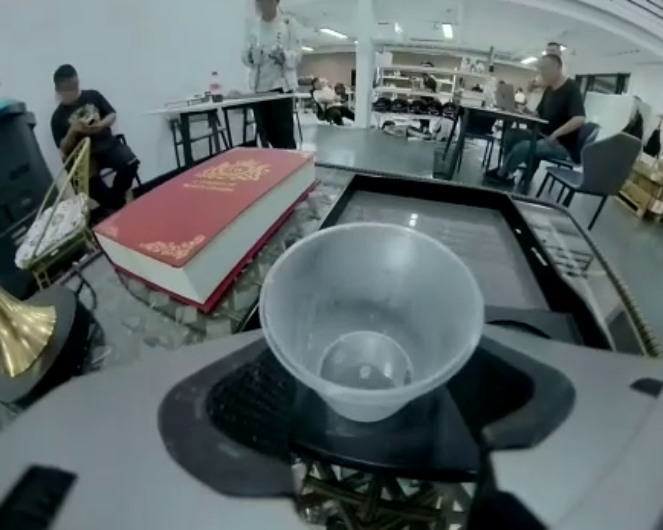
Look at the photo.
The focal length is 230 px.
Given 9 cm, is the tray seen at (x=483, y=248) nearer the camera than that?
(A) No
(B) Yes
Answer: A
Depth of the point at (x=225, y=71) from the viewer?
(A) 1531.2 cm
(B) 403.5 cm
(C) 207.2 cm
(D) 786.1 cm
Answer: C
Is it the cup seen at (x=371, y=312) or the point at (x=321, y=153) that's closer to the camera?
(A) the point at (x=321, y=153)
(B) the cup seen at (x=371, y=312)
Answer: B
